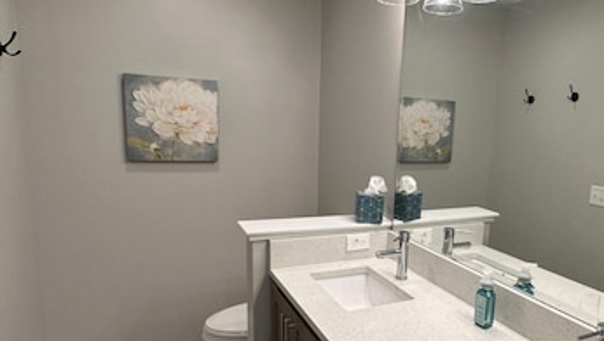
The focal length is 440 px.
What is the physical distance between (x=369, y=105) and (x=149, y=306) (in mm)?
1829

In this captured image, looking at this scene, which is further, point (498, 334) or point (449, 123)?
point (449, 123)

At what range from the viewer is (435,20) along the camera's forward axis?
6.18ft

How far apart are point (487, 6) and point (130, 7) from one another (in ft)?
6.46

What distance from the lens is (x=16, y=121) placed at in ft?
8.06

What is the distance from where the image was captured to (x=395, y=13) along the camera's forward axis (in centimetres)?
212

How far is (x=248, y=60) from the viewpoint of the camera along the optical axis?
9.59 feet

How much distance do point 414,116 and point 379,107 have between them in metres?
0.31

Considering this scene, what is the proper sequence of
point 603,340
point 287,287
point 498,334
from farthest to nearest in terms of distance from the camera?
1. point 287,287
2. point 498,334
3. point 603,340

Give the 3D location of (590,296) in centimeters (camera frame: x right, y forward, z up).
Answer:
(82, 110, -35)

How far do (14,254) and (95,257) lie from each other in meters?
0.60

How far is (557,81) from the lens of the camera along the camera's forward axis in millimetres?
1248

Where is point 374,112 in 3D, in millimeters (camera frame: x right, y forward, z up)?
(395, 2334, 299)

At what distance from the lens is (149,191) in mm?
2843

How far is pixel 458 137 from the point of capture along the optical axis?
5.69ft

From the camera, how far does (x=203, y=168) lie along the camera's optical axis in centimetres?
290

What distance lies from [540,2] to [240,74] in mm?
1929

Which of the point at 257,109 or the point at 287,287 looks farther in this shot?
the point at 257,109

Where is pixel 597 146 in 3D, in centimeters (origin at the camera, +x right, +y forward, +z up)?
(82, 111, 7)

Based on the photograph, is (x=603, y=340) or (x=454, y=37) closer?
(x=603, y=340)

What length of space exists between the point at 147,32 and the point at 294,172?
1.14 m

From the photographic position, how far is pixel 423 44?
1962mm

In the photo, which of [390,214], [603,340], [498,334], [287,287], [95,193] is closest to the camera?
[603,340]
